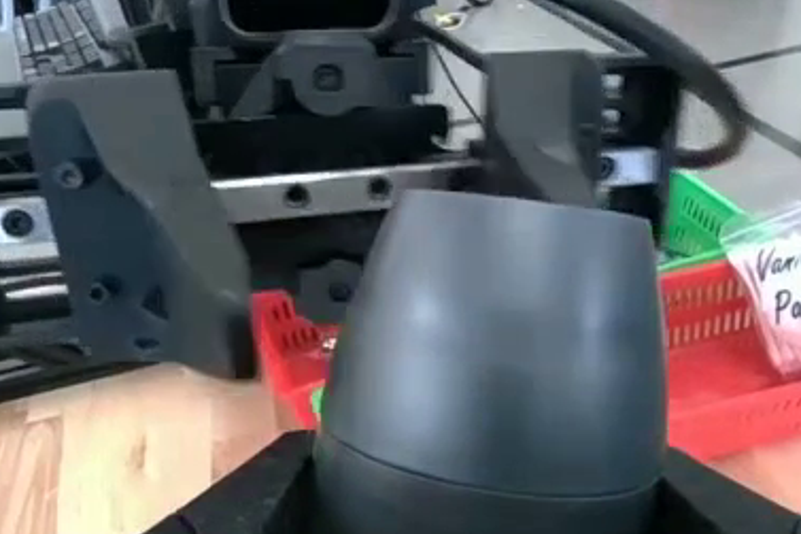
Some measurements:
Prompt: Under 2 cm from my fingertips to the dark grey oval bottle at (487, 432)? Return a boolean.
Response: false

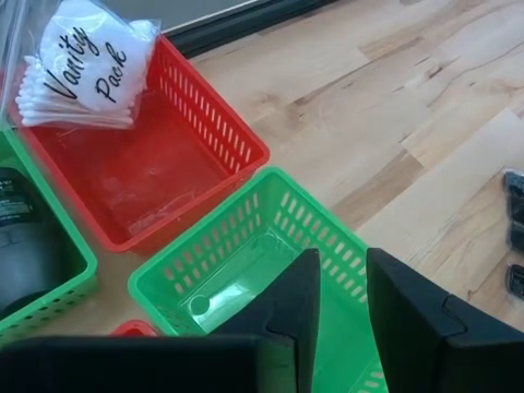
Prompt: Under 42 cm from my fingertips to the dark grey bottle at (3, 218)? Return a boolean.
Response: true

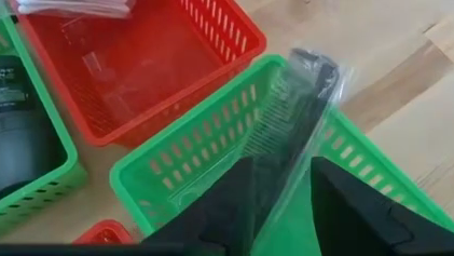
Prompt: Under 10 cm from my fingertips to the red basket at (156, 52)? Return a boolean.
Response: false

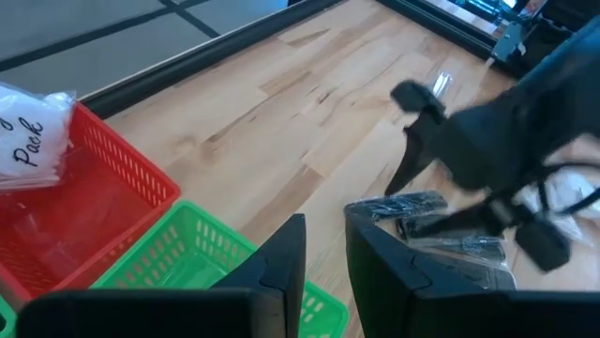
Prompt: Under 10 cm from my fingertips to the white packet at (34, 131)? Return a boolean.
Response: false

